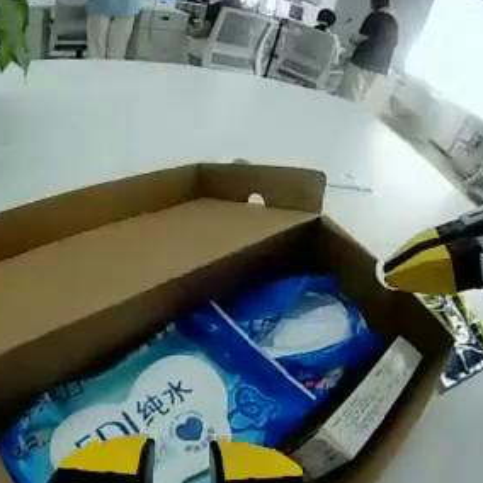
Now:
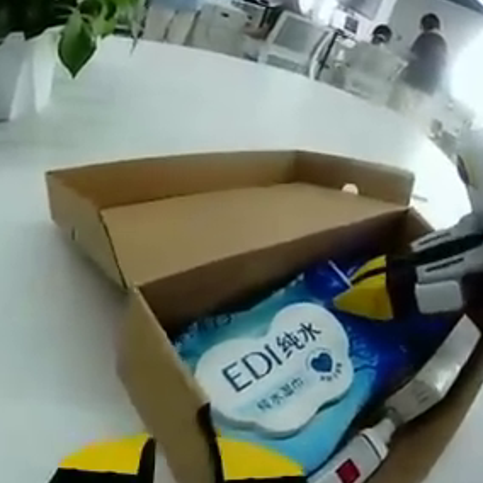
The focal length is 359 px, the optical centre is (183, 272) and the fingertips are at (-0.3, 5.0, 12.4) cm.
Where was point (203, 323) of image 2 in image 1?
[54, 393]
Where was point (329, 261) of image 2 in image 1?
[210, 300]
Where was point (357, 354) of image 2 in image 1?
[243, 411]
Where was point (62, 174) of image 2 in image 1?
out of view
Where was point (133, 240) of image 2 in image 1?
out of view
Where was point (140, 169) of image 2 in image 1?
[2, 222]
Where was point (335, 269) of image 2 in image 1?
[218, 310]
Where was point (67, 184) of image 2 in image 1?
out of view
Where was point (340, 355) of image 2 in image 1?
[214, 417]
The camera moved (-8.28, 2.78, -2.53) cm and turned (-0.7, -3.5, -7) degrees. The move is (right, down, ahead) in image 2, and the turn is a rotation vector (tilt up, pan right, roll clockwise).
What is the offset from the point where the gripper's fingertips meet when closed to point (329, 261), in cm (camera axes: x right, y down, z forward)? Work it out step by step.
Match in image 1: (210, 300)
Lens distortion: too large to triangulate
Depth ≈ 26.2 cm
Right of the camera ≈ 11.3 cm
Down from the camera ≈ -0.9 cm
From the fingertips = (right, down, depth) - fingertips = (11.3, -0.9, 26.2) - (-0.3, 5.0, 12.4) = (11.6, -5.9, 13.8) cm
Would the fingertips close on that exact spot? no
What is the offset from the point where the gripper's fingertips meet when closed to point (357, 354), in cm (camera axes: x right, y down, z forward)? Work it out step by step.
Match in image 1: (243, 411)
Lens distortion: too large to triangulate
Depth ≈ 21.8 cm
Right of the camera ≈ 11.8 cm
Down from the camera ≈ 5.5 cm
From the fingertips = (right, down, depth) - fingertips = (11.8, 5.5, 21.8) - (-0.3, 5.0, 12.4) = (12.1, 0.5, 9.4) cm
Would the fingertips close on that exact spot? no
